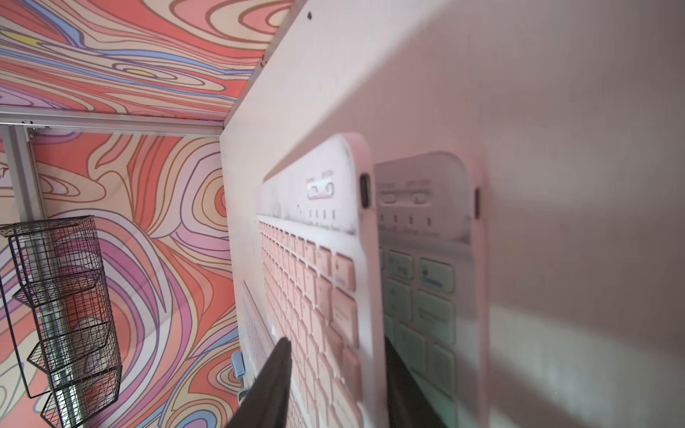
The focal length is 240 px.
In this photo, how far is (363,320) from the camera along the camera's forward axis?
69mm

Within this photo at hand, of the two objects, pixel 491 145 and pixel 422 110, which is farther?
pixel 422 110

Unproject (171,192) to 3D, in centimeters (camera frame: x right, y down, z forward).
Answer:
(-40.7, -4.9, 60.9)

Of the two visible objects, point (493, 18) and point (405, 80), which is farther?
point (405, 80)

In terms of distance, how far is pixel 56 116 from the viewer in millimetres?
476

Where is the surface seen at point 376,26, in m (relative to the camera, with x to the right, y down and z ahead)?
(0.021, -0.083, 0.113)

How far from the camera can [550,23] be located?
0.200 feet

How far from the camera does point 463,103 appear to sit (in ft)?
0.267

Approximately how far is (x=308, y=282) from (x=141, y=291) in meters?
0.690

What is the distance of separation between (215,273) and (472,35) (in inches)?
29.13

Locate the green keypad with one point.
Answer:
[425, 297]

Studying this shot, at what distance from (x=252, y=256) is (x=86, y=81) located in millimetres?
362

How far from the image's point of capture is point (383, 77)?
0.112 meters

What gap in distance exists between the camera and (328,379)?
100mm

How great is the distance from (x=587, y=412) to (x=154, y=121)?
73.0 cm

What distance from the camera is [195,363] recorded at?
2.229 ft

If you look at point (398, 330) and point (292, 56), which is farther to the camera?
point (292, 56)

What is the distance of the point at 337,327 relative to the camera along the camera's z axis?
8.7cm
